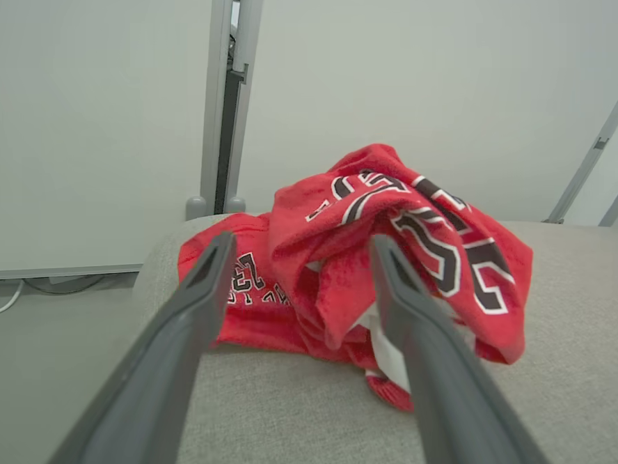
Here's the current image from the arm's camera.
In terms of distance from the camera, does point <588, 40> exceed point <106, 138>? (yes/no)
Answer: yes
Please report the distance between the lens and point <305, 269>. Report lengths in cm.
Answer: around 20.2 cm
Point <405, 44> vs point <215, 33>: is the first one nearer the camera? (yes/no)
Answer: no
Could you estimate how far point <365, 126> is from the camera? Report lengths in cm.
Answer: around 72.4 cm
